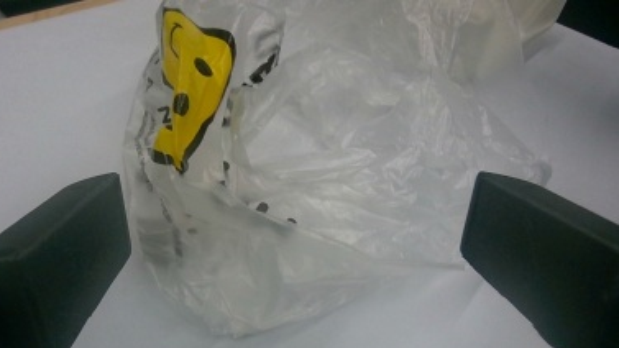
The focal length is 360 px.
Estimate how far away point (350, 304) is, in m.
0.23
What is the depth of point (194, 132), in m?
0.19
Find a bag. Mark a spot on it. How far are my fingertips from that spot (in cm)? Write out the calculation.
Where the fingertips would meet: pixel (302, 203), depth ≈ 11.2 cm
Bag: pixel (309, 189), depth ≈ 20.7 cm
Ahead = object depth - fingertip depth = 20.7 - 11.2 = 9.5 cm
Right of the fingertips ≈ 1.2 cm
Down from the fingertips ≈ -0.6 cm
Distance = √(ahead² + right² + down²) = √(9.5² + 1.2² + (-0.6)²) = 9.6 cm
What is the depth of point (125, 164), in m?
0.26
